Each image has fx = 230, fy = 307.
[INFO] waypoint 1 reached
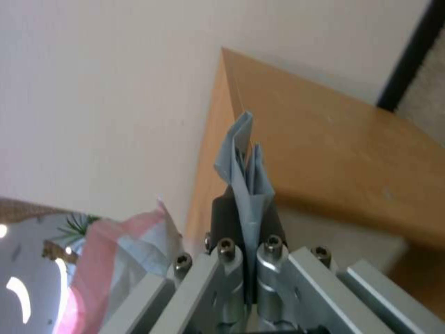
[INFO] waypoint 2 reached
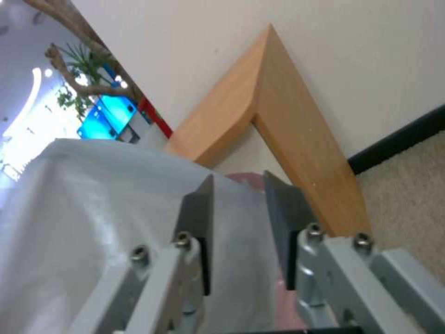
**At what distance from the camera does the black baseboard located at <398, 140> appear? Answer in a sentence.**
The black baseboard located at <398, 140> lies at roughly 65.1 cm from the camera.

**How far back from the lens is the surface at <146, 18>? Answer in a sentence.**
The scene depth at the surface at <146, 18> is 64.7 cm.

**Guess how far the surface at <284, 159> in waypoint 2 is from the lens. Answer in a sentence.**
From the lens, the surface at <284, 159> in waypoint 2 is about 33.9 cm away.

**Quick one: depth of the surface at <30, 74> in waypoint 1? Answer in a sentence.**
The estimated depth of the surface at <30, 74> in waypoint 1 from the camera is 47.3 cm.

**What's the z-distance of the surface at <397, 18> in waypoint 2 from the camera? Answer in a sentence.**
The photo places the surface at <397, 18> in waypoint 2 at a depth of 52.7 cm.

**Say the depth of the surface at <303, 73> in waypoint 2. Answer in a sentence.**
The estimated depth of the surface at <303, 73> in waypoint 2 from the camera is 62.6 cm.

